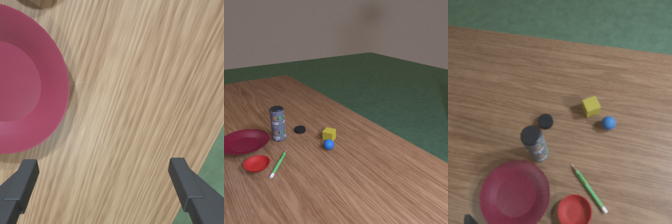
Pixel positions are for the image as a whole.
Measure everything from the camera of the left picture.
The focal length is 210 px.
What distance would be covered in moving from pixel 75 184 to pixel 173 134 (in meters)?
0.161

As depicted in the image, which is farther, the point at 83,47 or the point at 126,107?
the point at 126,107

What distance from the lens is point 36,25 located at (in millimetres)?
232

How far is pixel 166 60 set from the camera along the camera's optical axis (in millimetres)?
266

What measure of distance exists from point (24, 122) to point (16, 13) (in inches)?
5.24

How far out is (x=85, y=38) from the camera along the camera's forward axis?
256mm

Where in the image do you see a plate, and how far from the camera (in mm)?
(6, 79), 264 mm

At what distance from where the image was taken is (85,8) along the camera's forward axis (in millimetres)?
247

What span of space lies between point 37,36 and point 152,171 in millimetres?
238

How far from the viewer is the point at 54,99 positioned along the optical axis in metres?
0.264

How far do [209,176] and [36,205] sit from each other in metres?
1.070

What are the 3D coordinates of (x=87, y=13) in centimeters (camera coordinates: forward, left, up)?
(24.9, 2.9, 11.6)

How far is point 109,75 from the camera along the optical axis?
0.884 ft

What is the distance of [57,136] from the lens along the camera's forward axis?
292 millimetres

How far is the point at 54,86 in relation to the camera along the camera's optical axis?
259 mm

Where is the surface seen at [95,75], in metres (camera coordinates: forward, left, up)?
(0.269, 0.022, 0.047)
